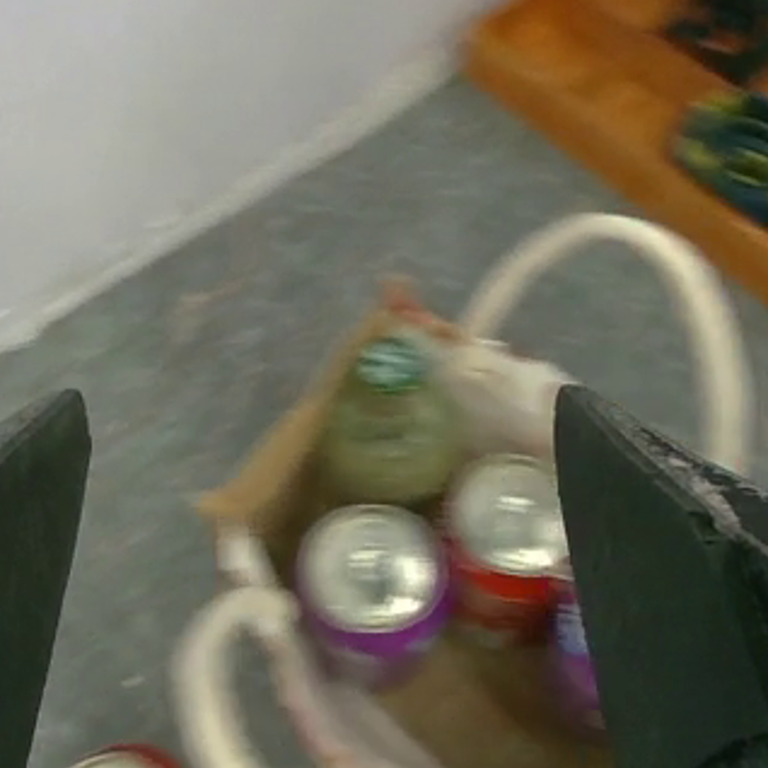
required jaw opening for the green-capped bottle near x=394, y=428: 59 mm
d(the red can near x=505, y=544, the purple Fanta can near x=576, y=689): 72 mm
the green-capped bottle near x=394, y=428 depth value: 407 mm
